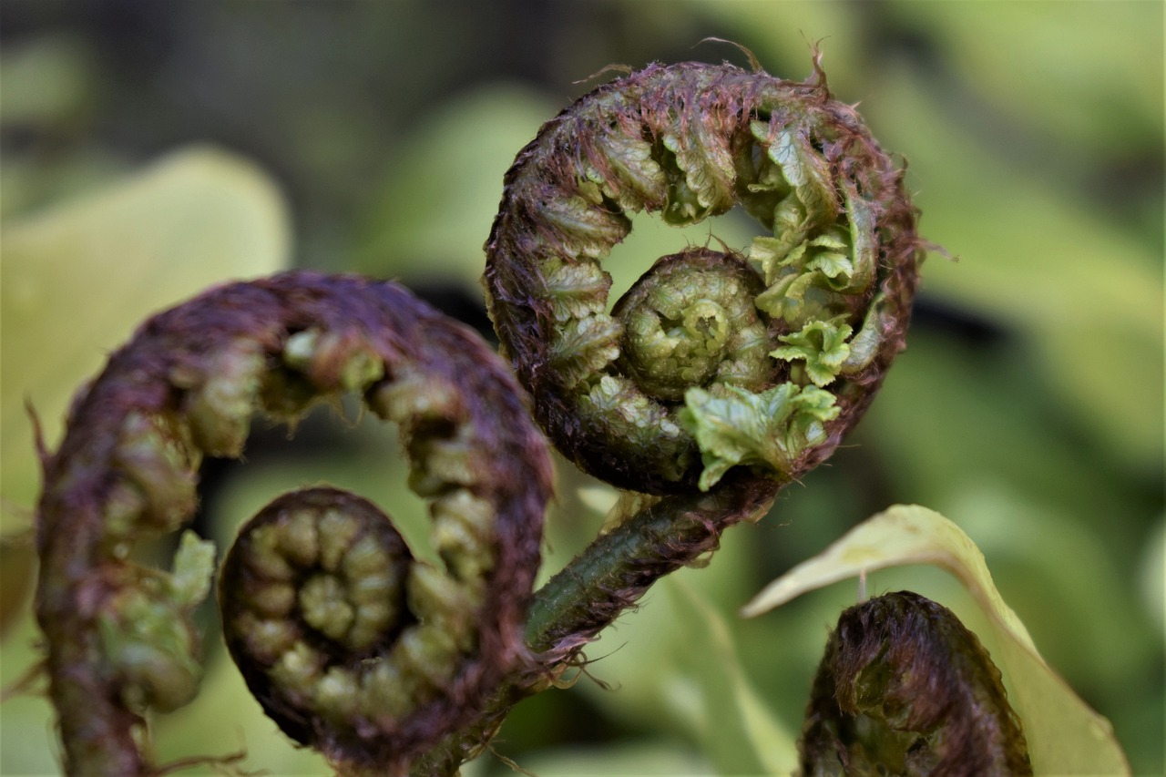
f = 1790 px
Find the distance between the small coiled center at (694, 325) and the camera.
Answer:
12.5 cm
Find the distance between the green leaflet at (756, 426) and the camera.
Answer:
12.0 cm
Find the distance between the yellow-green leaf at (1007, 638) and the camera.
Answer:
13.7 cm
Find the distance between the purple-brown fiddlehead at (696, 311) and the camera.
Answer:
12.5 cm
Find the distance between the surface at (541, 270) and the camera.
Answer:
12.5 cm
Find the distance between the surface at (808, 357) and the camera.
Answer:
12.5 cm
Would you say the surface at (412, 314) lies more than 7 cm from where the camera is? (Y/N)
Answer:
Y
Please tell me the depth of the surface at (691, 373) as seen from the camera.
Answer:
12.6 cm
